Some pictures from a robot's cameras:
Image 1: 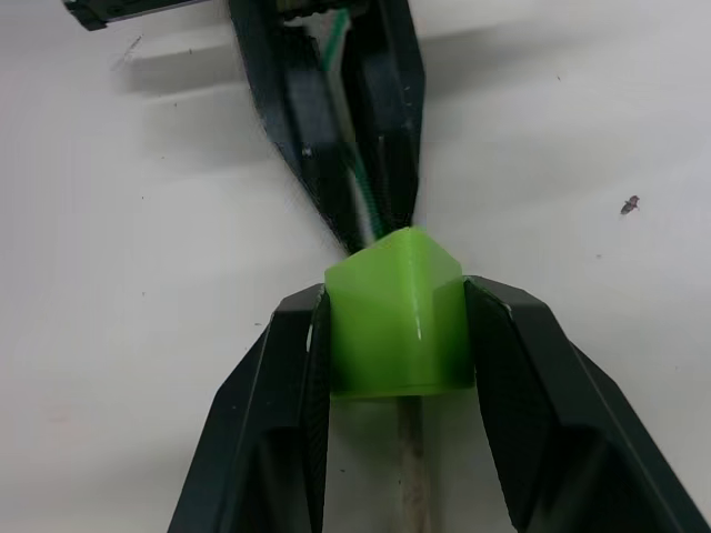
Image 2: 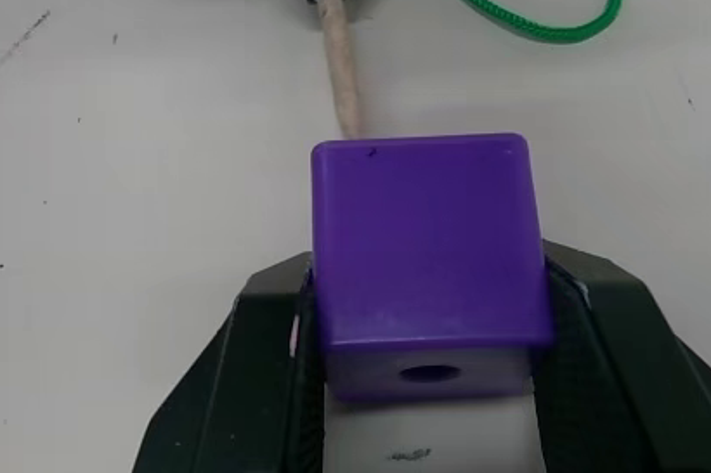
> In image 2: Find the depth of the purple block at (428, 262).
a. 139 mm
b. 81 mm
b. 81 mm
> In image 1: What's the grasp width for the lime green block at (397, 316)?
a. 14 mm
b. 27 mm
b. 27 mm
